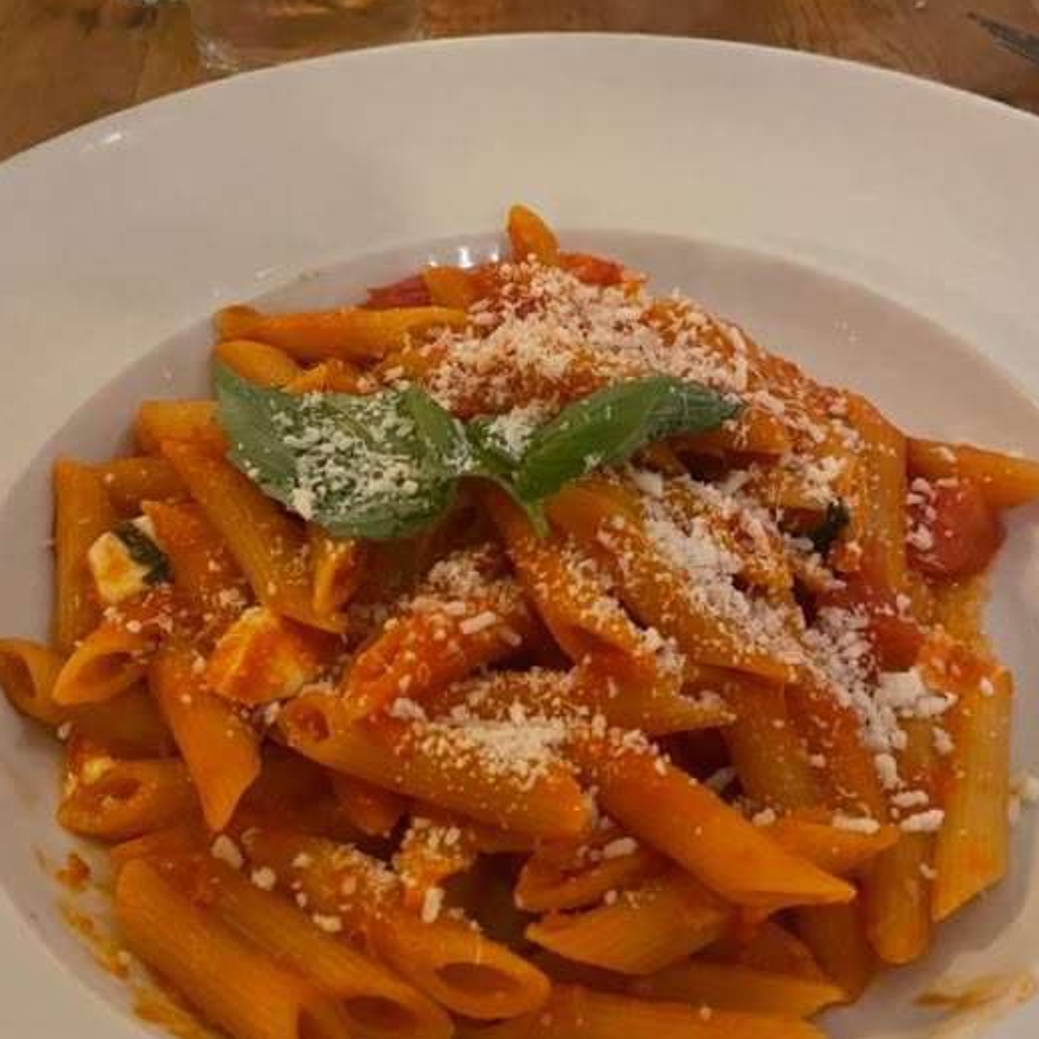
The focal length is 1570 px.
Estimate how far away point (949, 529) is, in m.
0.34
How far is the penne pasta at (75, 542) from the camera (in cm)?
31.2
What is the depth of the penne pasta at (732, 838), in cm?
26.0
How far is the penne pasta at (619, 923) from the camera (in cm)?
25.8
